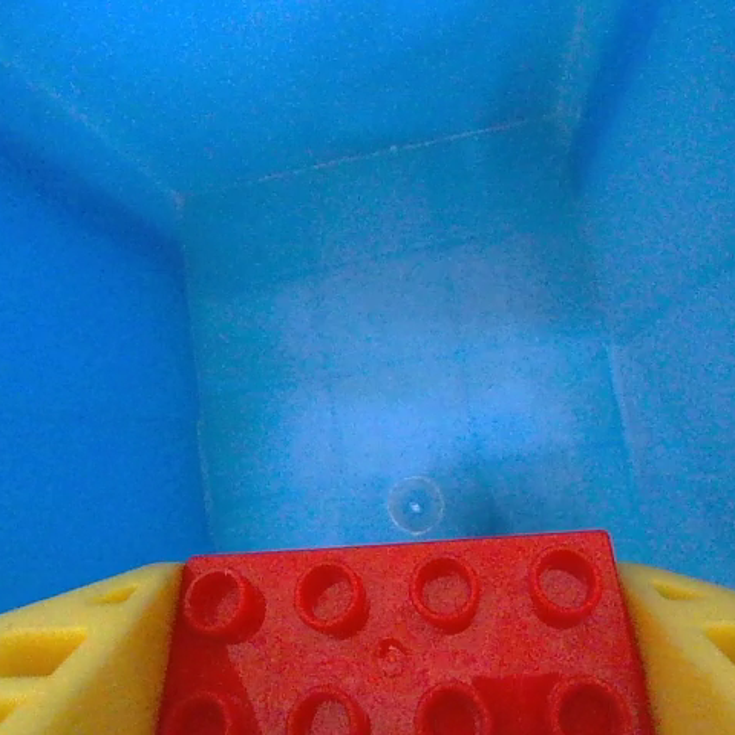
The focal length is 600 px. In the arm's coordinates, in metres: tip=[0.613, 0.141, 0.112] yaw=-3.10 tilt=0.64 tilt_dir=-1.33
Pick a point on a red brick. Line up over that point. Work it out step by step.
Red brick: at (403, 643)
Spot straight below the gripper: (396, 594)
Offset right in the image ≈ 0.003 m
Offset up in the image ≈ -0.003 m
Image right, in the arm's axes = (cos(yaw), sin(yaw)) = (cos(-3.10), sin(-3.10)) = (-0.999, -0.042)
Image up, in the arm's axes = (-sin(yaw), cos(yaw)) = (0.042, -0.999)
Move = offset right × image right + offset up × image up = 0.003 × (-0.999, -0.042) + (-0.003) × (0.042, -0.999) = (-0.003, 0.003) m
Goal = tip + move = (0.613, 0.141) + (-0.003, 0.003) = (0.610, 0.144) m
Length of the move = √((-0.003)² + 0.003²) = 0.004 m
Lined up before moving (within 0.02 m)? 0.004 < 0.02, so yes
